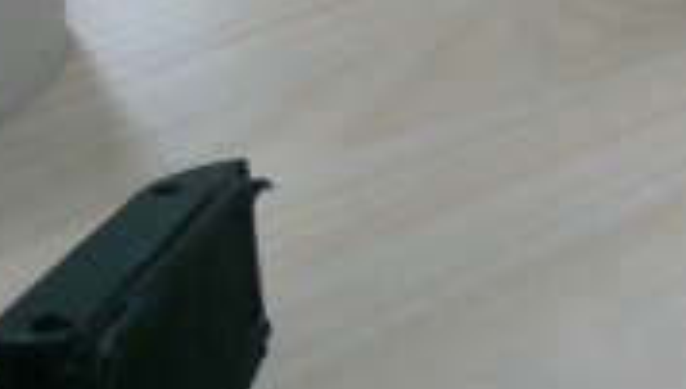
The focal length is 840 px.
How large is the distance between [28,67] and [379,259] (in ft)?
0.344

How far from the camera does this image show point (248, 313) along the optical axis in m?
0.099

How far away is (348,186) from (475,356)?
0.052m

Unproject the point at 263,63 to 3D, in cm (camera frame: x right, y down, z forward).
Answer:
(-2.0, -3.4, 22.6)

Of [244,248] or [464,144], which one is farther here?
[464,144]

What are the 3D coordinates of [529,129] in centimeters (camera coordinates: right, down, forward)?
(4.5, -1.6, 19.7)

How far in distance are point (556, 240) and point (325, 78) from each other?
3.02 inches

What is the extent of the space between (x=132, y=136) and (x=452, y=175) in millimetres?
78

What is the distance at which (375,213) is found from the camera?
187 mm

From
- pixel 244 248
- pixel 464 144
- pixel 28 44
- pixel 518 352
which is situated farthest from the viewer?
pixel 28 44

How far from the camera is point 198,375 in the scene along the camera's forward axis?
0.088 m

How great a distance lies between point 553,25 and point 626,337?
9.9 cm

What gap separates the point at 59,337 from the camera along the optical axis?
6.9 centimetres

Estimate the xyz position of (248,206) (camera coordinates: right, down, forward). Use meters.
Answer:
(-0.010, 0.001, 0.098)

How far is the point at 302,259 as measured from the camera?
0.182 m

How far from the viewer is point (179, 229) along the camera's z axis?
86mm

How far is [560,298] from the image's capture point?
6.52 inches

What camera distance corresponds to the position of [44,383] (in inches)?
2.77

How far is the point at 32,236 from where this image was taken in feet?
0.642

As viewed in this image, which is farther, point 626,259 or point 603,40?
point 603,40

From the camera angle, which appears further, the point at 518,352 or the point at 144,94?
the point at 144,94

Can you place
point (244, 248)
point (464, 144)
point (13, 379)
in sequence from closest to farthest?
point (13, 379) < point (244, 248) < point (464, 144)

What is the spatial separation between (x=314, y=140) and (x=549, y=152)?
56mm
